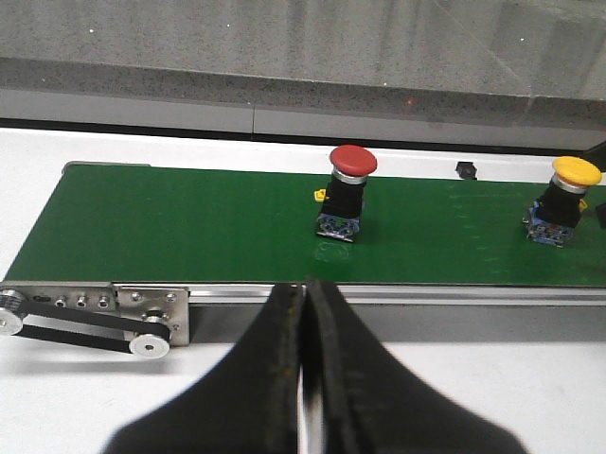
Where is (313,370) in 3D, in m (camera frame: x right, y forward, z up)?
(0.002, 0.097, -0.034)

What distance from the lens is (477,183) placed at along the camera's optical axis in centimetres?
48.6

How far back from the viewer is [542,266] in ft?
1.296

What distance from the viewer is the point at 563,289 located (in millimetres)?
379

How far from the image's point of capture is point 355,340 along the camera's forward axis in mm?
87

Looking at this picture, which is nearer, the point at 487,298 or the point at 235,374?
the point at 235,374

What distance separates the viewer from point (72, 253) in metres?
0.356

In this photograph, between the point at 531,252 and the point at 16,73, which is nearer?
the point at 531,252

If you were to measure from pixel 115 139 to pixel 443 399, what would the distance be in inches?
24.53

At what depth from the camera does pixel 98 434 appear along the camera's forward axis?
31.9 cm

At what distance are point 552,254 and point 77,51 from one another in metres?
0.585

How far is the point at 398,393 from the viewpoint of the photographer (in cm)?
6.8

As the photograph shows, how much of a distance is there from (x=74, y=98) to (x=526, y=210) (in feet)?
1.798

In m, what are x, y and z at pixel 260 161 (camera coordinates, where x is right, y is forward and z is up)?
(-0.057, 0.610, 0.059)

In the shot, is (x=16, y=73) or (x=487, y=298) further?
(x=16, y=73)

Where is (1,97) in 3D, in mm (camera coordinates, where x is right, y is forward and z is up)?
(-386, 597, 138)

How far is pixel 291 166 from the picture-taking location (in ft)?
1.993

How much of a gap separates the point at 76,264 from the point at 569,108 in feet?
2.074

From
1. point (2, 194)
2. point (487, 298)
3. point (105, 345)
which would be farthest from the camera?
point (2, 194)

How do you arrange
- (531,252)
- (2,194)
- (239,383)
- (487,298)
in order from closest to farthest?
(239,383)
(487,298)
(531,252)
(2,194)

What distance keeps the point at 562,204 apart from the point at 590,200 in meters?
0.110

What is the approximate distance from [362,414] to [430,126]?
2.058ft

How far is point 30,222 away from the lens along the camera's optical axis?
47.5cm
